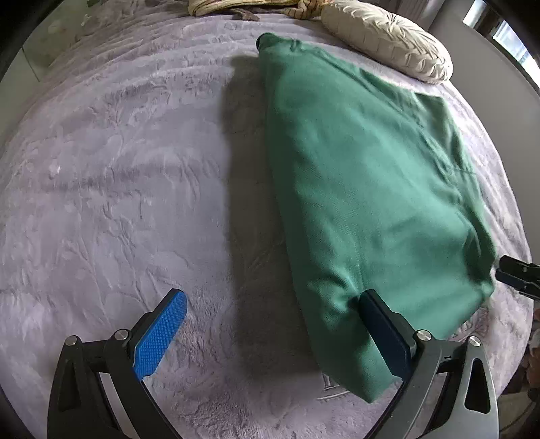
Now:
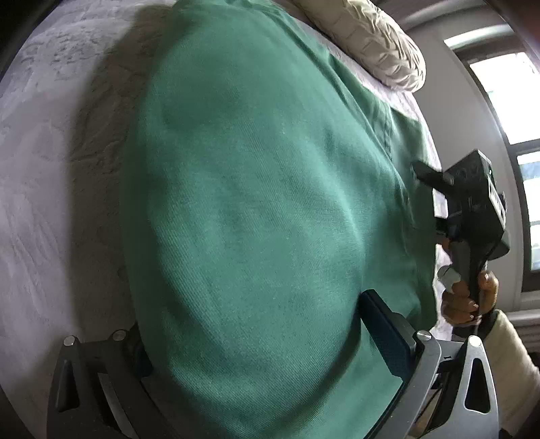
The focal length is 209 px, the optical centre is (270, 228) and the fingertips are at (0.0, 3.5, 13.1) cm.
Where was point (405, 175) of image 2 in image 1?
[437, 136]
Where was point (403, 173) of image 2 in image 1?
[435, 135]
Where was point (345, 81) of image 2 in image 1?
[374, 83]
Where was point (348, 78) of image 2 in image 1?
[375, 81]
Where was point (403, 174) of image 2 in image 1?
[436, 135]
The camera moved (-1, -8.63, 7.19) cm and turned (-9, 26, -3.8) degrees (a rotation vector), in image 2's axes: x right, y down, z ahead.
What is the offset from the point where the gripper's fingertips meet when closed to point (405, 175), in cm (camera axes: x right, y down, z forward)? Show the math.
In image 1: (437, 136)
Lens distortion: too large to triangulate
Estimated depth ≈ 17.7 cm
Right of the camera ≈ 13.9 cm
Down from the camera ≈ -5.5 cm
From the fingertips = (right, down, depth) − fingertips = (13.9, -5.5, 17.7) − (0.0, 3.5, 13.1) = (13.9, -9.0, 4.6) cm
If I closed now, would that point be between the fingertips? no
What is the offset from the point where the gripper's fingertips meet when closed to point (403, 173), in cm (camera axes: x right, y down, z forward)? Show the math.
In image 1: (435, 135)
Lens distortion: too large to triangulate
Estimated depth ≈ 17.5 cm
Right of the camera ≈ 13.5 cm
Down from the camera ≈ -5.6 cm
From the fingertips = (right, down, depth) − fingertips = (13.5, -5.6, 17.5) − (0.0, 3.5, 13.1) = (13.5, -9.1, 4.4) cm
If I closed now, would that point be between the fingertips? no
